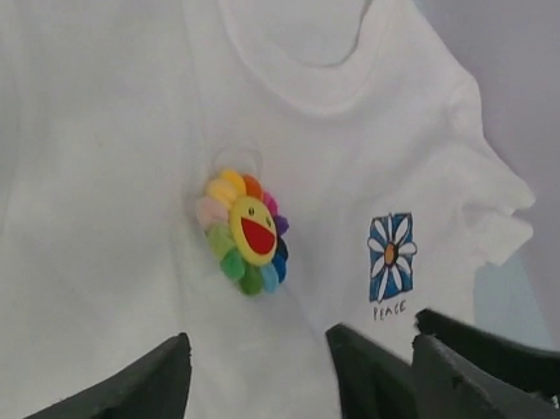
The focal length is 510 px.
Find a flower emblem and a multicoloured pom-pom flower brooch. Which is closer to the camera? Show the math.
Flower emblem: pixel (392, 245), depth ~ 43.1 cm
Multicoloured pom-pom flower brooch: pixel (244, 225), depth ~ 27.6 cm
Depths: 27.6 < 43.1
Answer: multicoloured pom-pom flower brooch
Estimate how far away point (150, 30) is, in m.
0.250
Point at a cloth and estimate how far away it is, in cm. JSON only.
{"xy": [142, 74], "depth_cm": 24.7}
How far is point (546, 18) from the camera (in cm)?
45.3
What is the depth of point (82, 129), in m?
0.226
